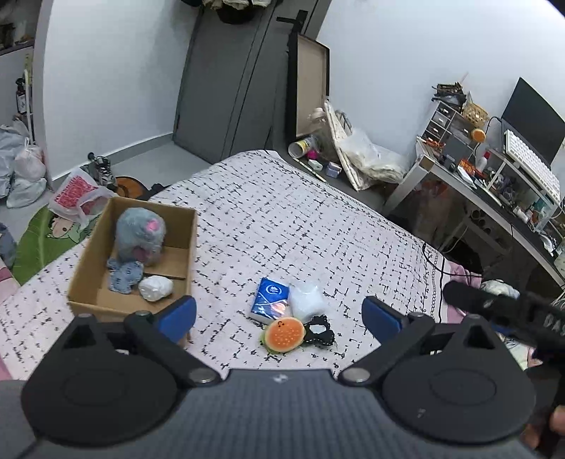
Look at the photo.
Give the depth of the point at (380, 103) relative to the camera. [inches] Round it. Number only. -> 39
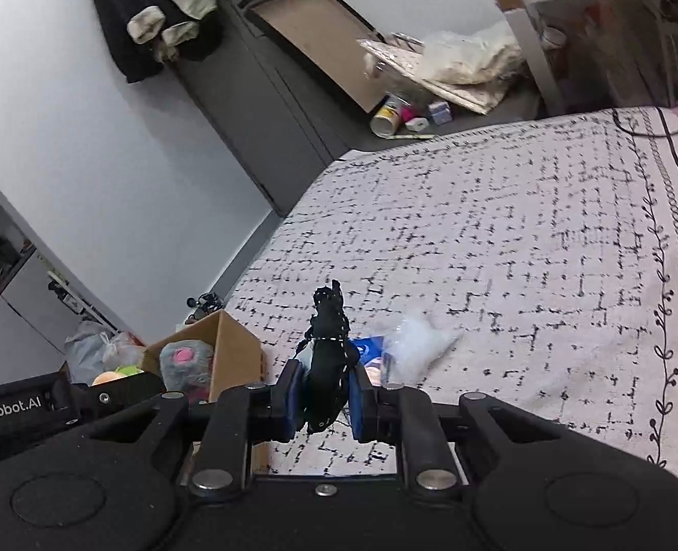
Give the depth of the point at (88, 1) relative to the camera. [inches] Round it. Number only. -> 40
